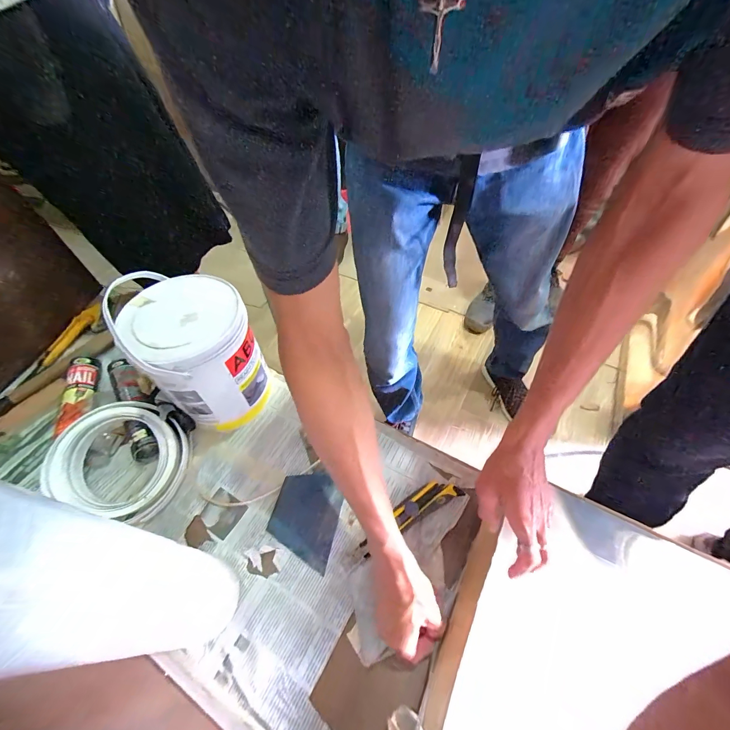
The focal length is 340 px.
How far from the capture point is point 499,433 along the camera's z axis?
0.994 meters

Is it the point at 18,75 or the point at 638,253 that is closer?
the point at 638,253

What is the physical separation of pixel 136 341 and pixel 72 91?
0.364 metres

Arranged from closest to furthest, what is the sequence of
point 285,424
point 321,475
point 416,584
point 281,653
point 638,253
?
point 638,253 < point 416,584 < point 281,653 < point 321,475 < point 285,424

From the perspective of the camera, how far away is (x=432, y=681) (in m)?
0.370

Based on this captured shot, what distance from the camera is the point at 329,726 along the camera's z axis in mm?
377

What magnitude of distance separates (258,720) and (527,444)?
0.422 meters

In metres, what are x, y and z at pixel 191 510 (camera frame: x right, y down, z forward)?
(-0.265, 0.222, 0.517)

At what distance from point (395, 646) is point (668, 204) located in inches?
18.47

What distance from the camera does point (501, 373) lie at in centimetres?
99.8

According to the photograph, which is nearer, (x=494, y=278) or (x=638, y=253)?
(x=638, y=253)

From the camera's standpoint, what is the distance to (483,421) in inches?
40.23

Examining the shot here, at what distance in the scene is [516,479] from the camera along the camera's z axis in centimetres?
34.9

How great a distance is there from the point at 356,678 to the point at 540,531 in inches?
11.06

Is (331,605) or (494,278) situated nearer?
(331,605)

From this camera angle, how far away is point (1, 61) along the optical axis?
41.0 cm

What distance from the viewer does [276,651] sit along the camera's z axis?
1.360 feet

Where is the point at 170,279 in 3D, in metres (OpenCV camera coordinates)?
(-0.301, -0.132, 0.523)

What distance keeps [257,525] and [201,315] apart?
31.5 cm

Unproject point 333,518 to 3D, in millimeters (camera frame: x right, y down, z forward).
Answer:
(-46, 230, 506)

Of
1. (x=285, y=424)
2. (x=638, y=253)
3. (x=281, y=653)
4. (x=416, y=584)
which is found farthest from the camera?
(x=285, y=424)

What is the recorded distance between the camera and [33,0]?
404 millimetres

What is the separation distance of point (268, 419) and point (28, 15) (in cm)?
59.8
